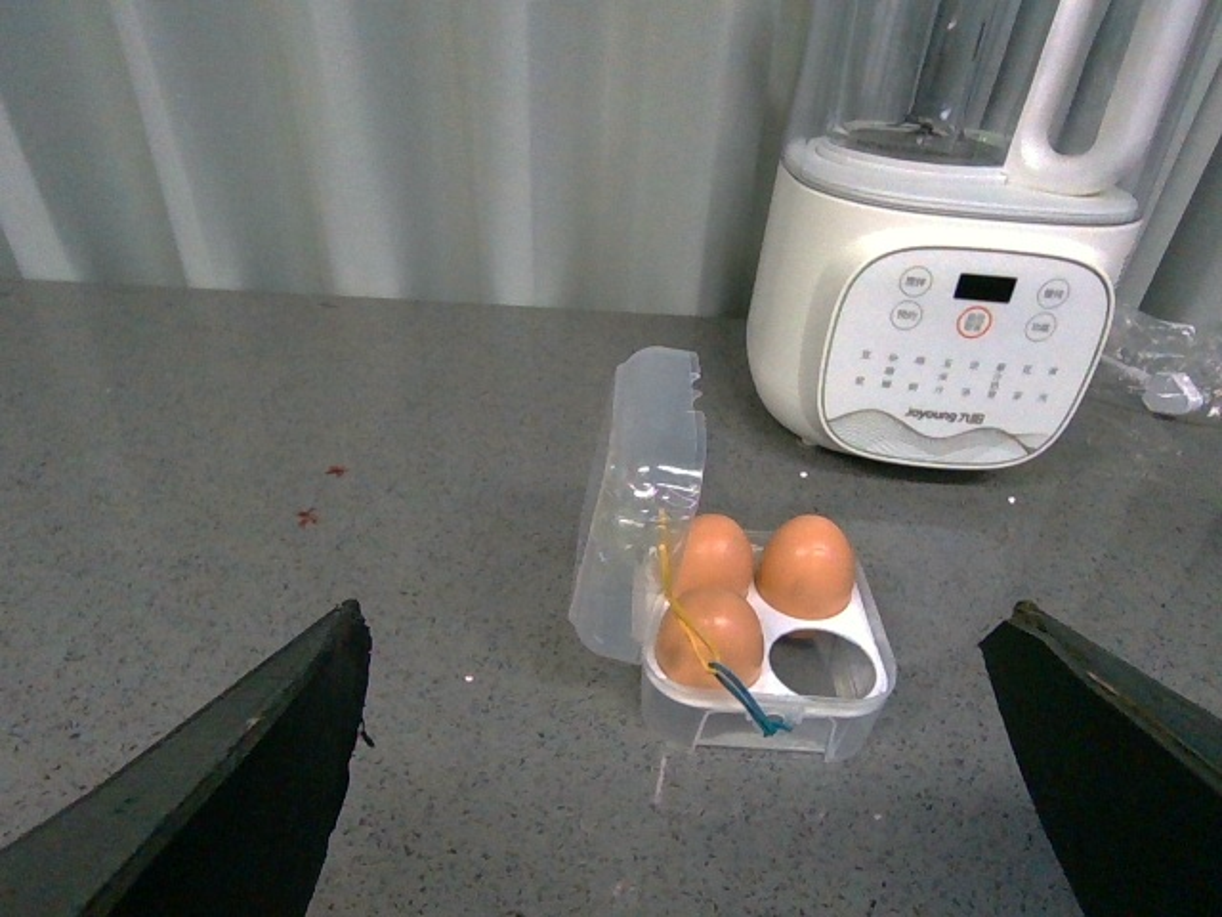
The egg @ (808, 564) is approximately 3.8 centimeters in width.
